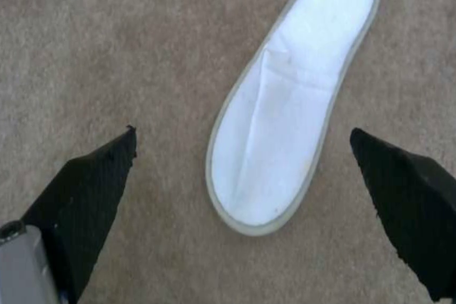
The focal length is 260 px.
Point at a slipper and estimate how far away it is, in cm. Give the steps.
Position in the image: (293, 95)
Edge pixels: (243, 70), (333, 104)
Apparent size = √((333 - 243)² + (104 - 70)²) = 96 px
Actual size ≈ 9.9 cm
Depth = focal length × actual size / apparent size = 260 × 9.9 / 96 = 26.8 cm
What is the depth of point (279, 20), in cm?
29.3
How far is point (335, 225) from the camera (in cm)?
26.8
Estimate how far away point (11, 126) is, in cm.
32.3
